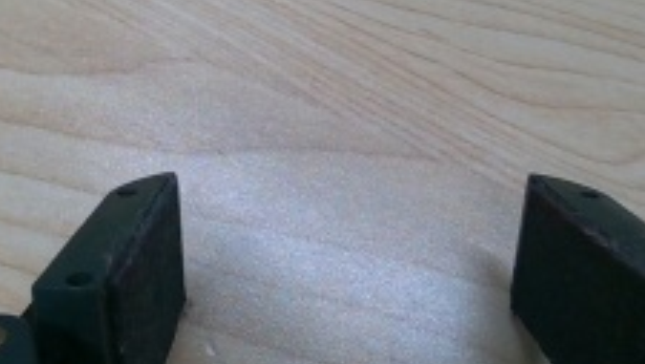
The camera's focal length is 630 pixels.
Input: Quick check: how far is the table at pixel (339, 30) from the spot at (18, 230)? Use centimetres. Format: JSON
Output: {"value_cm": 7.9}
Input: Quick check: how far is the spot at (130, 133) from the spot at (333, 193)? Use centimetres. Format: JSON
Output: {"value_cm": 4.3}
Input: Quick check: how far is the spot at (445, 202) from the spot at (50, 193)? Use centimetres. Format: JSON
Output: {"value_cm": 7.6}
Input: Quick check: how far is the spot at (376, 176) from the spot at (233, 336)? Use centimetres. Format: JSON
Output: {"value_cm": 4.2}
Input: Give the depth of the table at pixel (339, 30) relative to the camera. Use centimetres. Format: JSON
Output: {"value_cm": 14.2}
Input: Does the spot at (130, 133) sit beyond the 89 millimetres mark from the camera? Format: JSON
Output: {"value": true}
